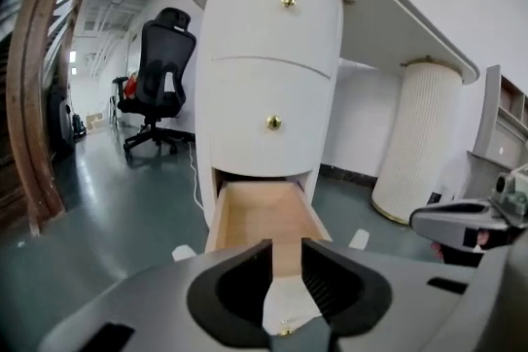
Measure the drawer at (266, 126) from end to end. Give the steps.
True size ~ 21.8 cm
Opposite edges: (262, 176), (273, 61)
Size in the image = sqrt((273 - 262)**2 + (176 - 61)**2) = 116 px
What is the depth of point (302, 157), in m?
0.327
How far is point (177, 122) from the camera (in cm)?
143.9
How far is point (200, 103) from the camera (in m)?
0.275
